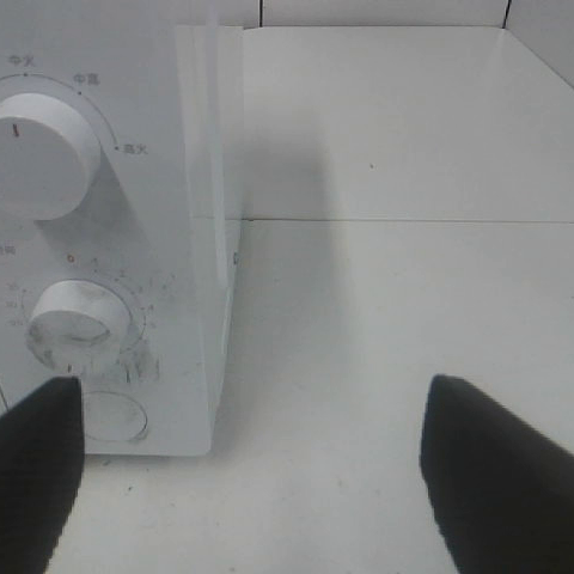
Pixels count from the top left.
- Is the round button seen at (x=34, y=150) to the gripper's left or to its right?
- To reach the round button seen at (x=34, y=150), the hand has to go left.
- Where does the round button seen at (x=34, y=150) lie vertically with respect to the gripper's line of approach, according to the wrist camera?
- In the eye-in-hand camera, the up/down gap between the gripper's aim and the round button seen at (x=34, y=150) is 4.0 centimeters up.
